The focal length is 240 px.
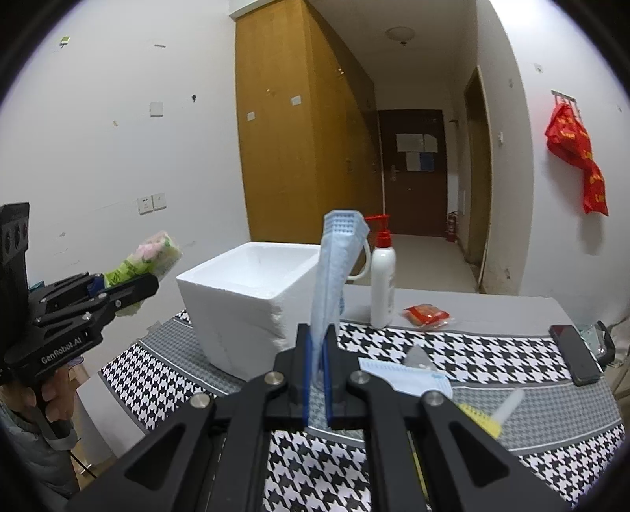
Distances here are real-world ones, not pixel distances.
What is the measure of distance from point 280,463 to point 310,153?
1472 millimetres

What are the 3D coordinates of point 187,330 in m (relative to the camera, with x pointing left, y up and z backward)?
(0.277, -0.134, -0.458)

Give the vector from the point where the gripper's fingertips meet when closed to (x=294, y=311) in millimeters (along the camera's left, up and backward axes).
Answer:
(25, -12, -136)

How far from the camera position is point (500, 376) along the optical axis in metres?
0.25

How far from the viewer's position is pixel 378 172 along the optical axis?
10.716ft

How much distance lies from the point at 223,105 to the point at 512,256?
7.053ft

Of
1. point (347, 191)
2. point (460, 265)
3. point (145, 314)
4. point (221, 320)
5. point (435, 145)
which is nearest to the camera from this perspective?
point (221, 320)

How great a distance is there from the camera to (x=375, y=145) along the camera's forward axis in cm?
307.2

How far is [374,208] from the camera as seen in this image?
3049mm

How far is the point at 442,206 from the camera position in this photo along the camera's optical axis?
329.5 cm

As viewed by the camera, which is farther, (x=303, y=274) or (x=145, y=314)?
(x=145, y=314)

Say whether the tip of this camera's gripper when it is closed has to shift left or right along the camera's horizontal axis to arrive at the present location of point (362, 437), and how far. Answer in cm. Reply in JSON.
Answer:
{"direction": "right", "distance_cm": 5.2}

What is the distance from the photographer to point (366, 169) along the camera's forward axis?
256.7cm

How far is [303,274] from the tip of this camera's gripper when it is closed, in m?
0.15

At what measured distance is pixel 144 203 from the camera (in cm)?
95.7

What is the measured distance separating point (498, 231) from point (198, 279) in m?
1.93

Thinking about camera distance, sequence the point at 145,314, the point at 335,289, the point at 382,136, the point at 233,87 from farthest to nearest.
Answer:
the point at 382,136, the point at 233,87, the point at 145,314, the point at 335,289

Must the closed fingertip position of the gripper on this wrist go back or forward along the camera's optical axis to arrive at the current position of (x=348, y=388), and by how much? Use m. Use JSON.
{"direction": "back", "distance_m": 0.052}

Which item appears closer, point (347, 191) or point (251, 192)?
point (251, 192)

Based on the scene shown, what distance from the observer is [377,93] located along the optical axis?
2.99m

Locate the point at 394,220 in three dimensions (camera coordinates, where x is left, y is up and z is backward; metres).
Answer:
(-1.278, 0.766, -3.707)

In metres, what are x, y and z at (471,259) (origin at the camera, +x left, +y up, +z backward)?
(-1.834, 0.104, -2.415)

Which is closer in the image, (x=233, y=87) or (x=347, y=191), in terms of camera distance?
(x=233, y=87)

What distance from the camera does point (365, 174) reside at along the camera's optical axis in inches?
100.35

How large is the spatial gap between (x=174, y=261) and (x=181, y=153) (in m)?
1.31

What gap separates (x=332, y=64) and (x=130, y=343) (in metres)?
2.38

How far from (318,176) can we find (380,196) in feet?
7.77
